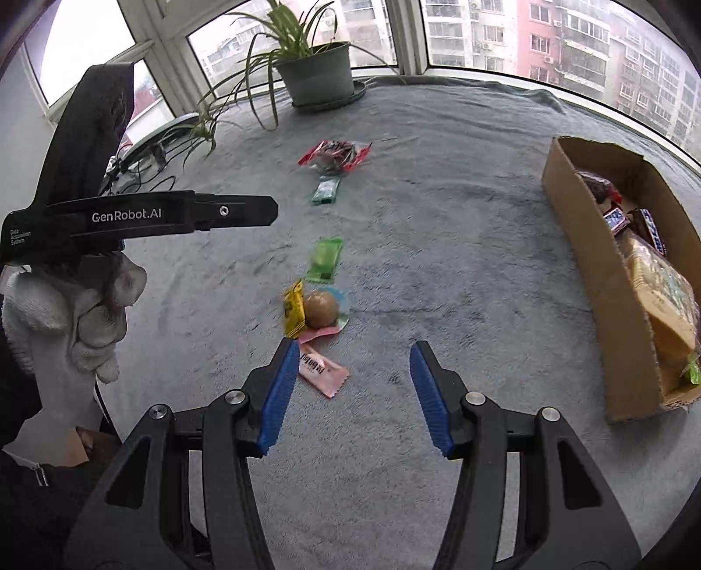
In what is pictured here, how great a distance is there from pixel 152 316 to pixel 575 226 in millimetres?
439

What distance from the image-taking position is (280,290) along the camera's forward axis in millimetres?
228

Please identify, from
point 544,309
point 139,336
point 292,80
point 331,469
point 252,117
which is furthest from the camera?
point 252,117

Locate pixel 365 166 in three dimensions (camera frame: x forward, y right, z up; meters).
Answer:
(0.300, 0.016, 0.130)

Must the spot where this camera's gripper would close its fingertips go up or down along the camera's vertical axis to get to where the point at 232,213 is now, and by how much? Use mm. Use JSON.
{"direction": "up", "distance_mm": 71}

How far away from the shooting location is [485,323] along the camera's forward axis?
0.573 feet

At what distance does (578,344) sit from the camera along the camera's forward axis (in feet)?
0.473

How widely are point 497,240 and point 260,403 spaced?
8.58 inches

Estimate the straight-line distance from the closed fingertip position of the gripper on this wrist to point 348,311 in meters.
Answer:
0.076

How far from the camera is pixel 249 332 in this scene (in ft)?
0.695

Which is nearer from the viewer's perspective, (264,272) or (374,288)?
(374,288)

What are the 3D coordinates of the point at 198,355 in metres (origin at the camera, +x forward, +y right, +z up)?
(0.209, -0.139, -0.071)

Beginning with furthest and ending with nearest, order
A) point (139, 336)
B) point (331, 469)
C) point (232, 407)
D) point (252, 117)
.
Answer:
point (252, 117) > point (139, 336) > point (331, 469) > point (232, 407)

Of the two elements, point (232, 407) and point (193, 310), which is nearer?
point (232, 407)

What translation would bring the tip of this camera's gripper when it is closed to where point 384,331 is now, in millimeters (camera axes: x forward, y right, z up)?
(61, 22, -2)

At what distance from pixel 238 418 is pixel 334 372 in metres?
0.118

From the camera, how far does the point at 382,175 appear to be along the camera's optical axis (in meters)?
0.284

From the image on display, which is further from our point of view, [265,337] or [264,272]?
[264,272]

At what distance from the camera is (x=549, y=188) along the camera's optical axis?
0.697 ft

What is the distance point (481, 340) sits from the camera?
6.66 inches

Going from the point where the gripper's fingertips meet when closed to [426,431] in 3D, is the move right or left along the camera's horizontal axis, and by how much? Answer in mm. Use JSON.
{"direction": "right", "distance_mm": 46}

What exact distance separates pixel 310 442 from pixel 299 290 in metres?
0.113

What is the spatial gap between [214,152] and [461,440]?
1.898 feet

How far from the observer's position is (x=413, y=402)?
0.158 metres

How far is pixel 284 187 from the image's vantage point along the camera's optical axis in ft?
1.030

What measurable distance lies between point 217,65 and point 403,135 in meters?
0.739

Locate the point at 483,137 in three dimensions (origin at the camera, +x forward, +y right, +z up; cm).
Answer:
(29.6, 17.7, 18.7)
